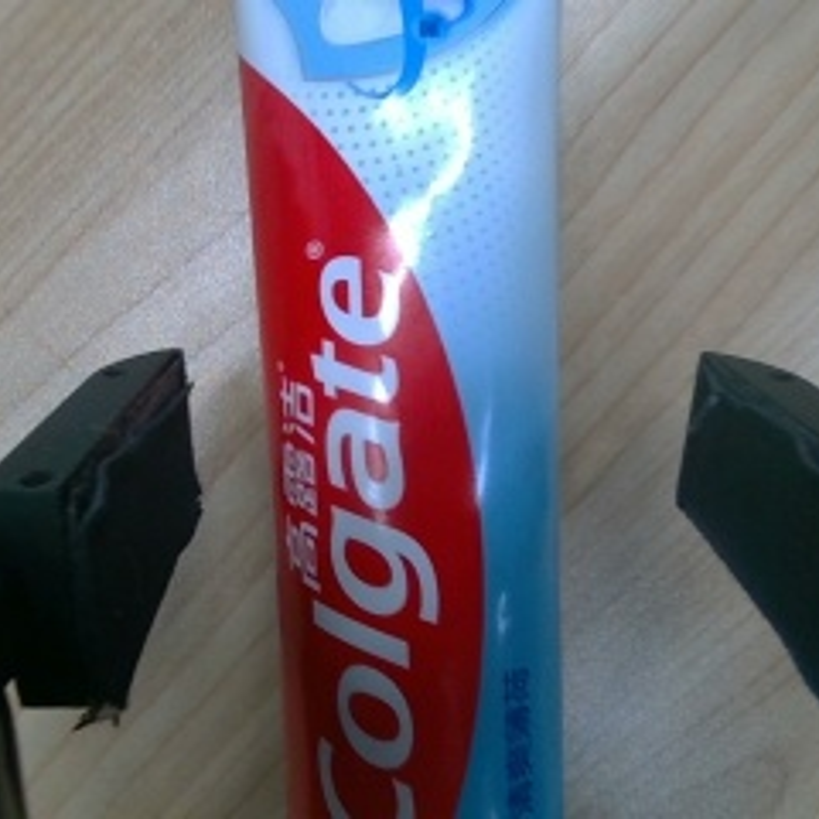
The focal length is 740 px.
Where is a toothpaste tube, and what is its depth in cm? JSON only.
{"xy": [400, 93], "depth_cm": 8.5}
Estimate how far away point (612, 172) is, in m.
0.117
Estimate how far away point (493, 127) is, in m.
0.088
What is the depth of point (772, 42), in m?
0.117
